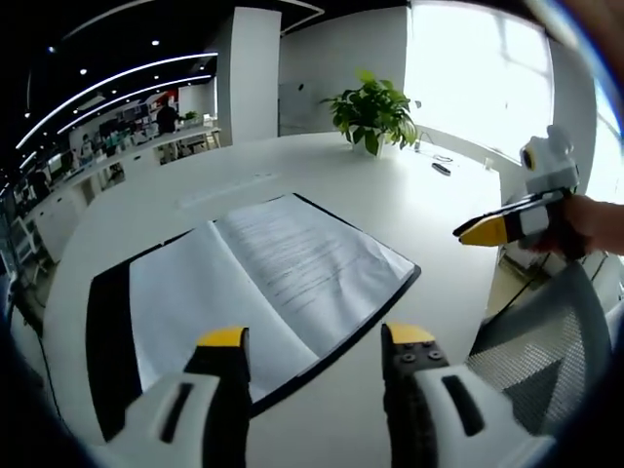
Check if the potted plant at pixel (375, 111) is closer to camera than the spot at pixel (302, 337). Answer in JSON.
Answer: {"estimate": false}
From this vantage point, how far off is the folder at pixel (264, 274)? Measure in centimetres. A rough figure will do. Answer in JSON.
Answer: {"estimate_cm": 25}
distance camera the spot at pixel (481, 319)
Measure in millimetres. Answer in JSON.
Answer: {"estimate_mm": 193}
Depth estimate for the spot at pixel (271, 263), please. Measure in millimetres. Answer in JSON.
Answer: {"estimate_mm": 265}
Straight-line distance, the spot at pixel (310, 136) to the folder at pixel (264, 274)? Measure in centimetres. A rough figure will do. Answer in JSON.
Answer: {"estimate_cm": 114}
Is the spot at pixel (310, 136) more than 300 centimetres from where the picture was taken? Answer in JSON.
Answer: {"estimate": false}
